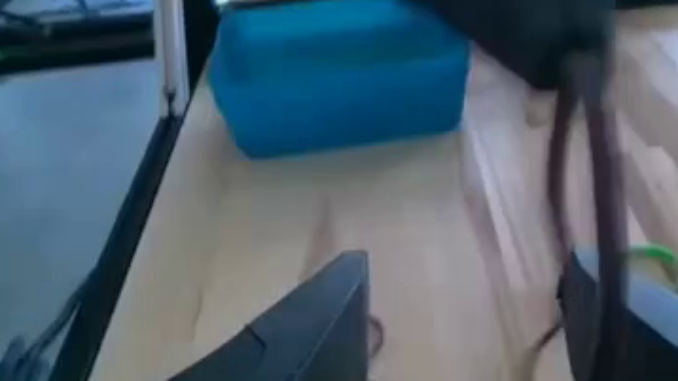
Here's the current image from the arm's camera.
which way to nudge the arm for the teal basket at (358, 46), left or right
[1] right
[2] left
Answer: [2] left
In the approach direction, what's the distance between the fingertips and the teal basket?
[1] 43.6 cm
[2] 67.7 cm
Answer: [1] 43.6 cm
